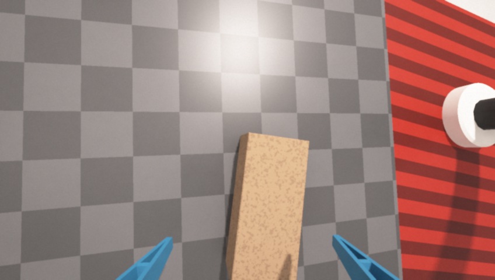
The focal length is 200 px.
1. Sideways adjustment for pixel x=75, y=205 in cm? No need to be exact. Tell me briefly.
16 cm left to line up with pixel x=75, y=205.
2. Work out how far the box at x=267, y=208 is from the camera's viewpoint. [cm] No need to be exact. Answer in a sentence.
The depth is 18 cm.
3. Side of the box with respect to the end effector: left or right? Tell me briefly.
right
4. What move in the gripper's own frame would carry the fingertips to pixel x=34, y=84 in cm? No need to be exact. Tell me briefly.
19 cm left, 11 cm up and 6 cm forward, gripper frame.
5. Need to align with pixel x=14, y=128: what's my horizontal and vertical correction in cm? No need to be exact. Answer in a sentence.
Jog 21 cm left and 7 cm up.
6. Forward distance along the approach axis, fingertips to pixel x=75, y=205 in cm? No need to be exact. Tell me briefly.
Roughly 5 cm ahead of the tips.
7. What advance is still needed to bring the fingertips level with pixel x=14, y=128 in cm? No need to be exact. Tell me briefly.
Something like 5 cm.
